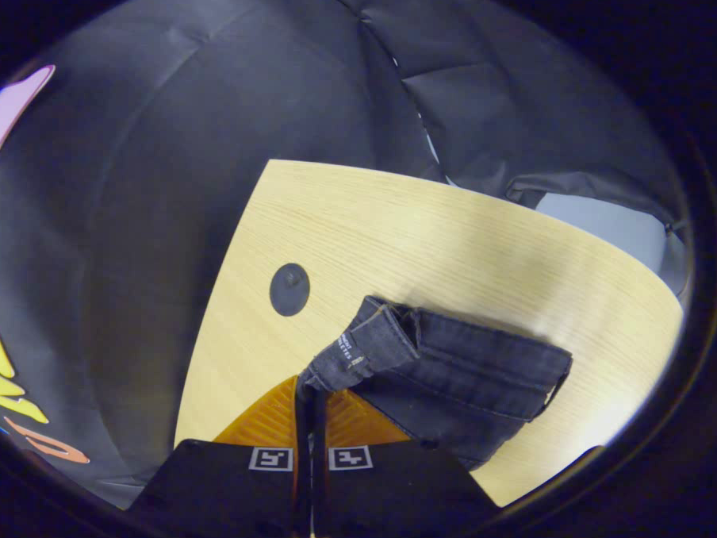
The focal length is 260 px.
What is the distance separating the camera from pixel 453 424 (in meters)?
0.12

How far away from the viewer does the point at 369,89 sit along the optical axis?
36.0cm

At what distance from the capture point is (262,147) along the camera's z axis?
310mm

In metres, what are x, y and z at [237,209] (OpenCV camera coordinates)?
(-0.173, -0.100, 0.331)

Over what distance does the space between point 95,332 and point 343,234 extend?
1.191 feet

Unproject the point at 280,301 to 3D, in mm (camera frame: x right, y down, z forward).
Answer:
(-80, 39, 253)

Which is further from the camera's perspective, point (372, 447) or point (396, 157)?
point (396, 157)

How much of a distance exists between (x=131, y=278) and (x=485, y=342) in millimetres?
380

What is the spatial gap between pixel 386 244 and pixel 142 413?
0.57 meters

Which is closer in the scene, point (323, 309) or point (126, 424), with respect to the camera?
point (323, 309)

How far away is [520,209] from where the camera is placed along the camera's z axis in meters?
0.15

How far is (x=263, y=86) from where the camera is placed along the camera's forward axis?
0.25 meters

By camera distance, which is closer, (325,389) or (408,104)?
(325,389)

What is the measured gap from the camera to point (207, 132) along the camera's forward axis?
24.0 cm

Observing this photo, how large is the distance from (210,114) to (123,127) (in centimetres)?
11.9

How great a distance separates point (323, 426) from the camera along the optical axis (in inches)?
3.34

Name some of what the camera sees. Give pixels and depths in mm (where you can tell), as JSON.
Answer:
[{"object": "small label", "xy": [350, 348]}, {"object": "dark disc", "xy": [289, 290], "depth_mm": 250}, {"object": "table", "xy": [481, 240], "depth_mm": 161}, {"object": "jeans", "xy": [449, 368], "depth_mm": 142}]

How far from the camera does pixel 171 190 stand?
0.783 feet
